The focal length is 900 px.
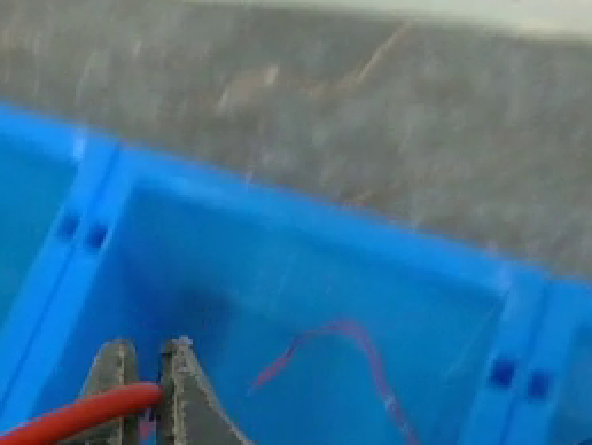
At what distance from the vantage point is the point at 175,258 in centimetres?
36.8

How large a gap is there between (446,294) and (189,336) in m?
0.14

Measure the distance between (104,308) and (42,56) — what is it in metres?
0.20

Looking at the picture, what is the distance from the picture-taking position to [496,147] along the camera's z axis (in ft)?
1.44

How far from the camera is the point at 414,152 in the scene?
44.0cm

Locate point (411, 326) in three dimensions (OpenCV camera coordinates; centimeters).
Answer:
(4.3, 4.0, 34.8)

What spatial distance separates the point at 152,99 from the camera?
45.5 cm

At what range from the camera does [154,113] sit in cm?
45.2

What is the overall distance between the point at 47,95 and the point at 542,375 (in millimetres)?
291

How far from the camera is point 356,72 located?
0.46 metres

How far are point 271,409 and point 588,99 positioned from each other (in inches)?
8.27

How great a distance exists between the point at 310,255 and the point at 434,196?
12.5 cm

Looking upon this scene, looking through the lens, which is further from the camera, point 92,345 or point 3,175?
point 3,175

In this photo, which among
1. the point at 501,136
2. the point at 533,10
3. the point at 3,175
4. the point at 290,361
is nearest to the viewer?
the point at 3,175

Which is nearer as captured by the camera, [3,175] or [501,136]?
[3,175]

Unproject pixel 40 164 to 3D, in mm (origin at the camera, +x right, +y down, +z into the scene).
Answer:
(-97, -22, 333)

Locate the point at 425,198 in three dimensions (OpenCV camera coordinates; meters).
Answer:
(0.058, -0.011, 0.430)

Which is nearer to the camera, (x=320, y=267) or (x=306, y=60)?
(x=320, y=267)

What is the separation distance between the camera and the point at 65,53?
1.534 ft

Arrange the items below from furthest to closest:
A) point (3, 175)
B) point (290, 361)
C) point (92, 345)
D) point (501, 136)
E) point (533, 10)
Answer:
point (533, 10), point (501, 136), point (290, 361), point (3, 175), point (92, 345)

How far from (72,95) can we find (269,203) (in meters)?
0.19

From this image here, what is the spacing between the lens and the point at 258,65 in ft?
1.51

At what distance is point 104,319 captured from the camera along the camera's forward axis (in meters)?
0.32
